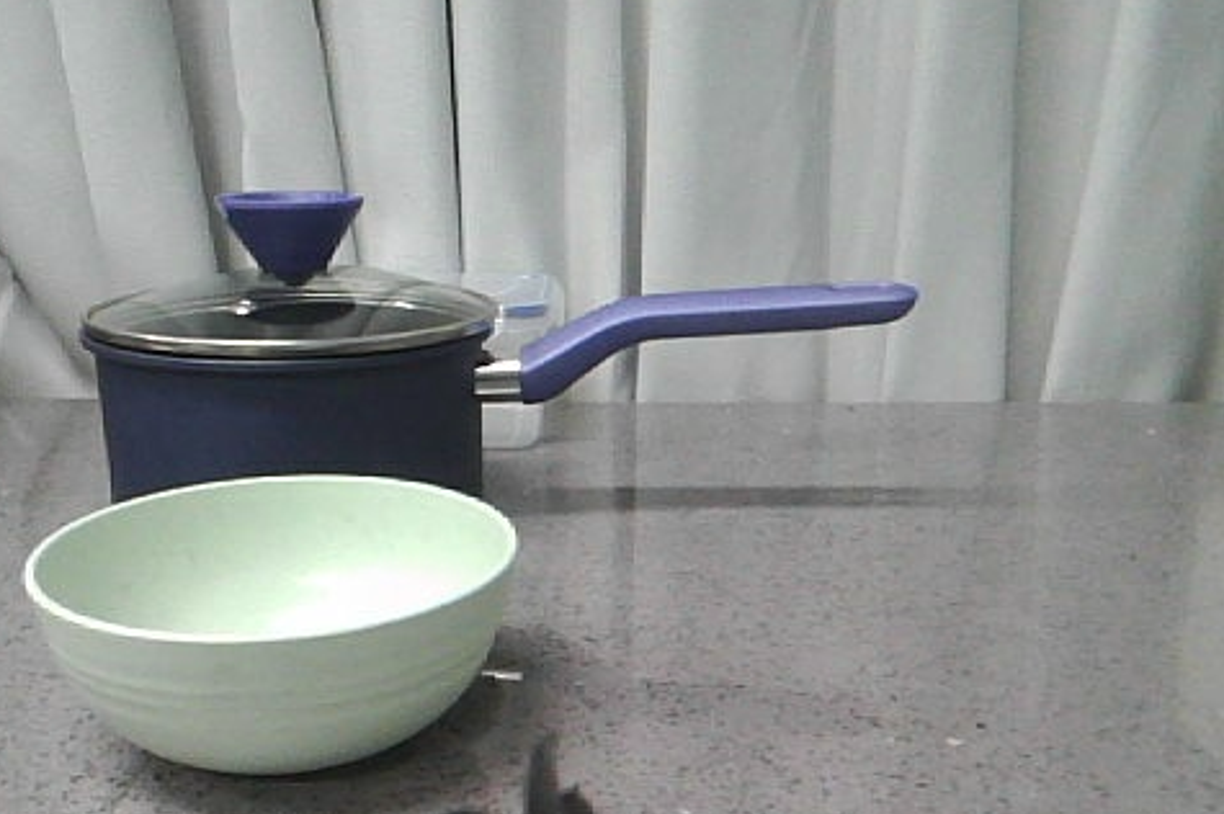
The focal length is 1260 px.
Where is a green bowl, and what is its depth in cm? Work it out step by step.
Position in the image: (258, 663)
Edges: (46, 641), (501, 608)
Span in pixels = √((501 − 46)² + (641 − 608)²) = 456 px
Physical span ≈ 11.7 cm
Distance from the camera = focal length × physical span ÷ span in pixels = 1260 × 11.7 ÷ 456 = 32.3 cm
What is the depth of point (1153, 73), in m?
0.66
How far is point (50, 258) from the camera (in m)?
0.77
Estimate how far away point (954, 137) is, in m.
0.68
